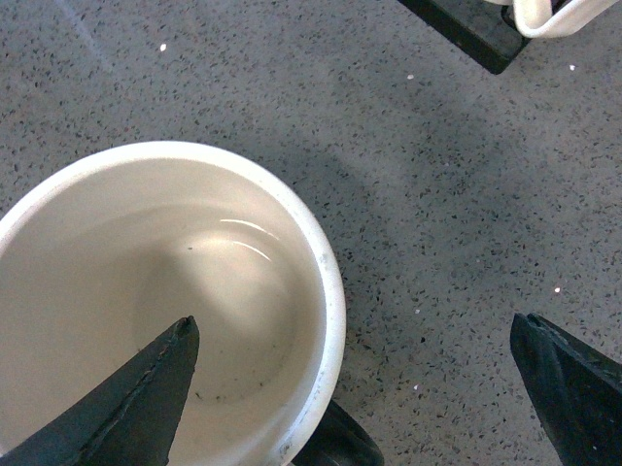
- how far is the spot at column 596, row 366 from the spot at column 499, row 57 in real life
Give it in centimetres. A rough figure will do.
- 20 cm
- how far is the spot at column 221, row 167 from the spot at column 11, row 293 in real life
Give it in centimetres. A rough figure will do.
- 7 cm
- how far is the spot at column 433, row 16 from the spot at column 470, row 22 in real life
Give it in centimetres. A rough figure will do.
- 2 cm
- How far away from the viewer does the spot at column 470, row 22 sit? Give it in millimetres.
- 223 mm
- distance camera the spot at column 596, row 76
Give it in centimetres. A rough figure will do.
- 23 cm
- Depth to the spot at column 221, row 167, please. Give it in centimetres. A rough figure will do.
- 11 cm
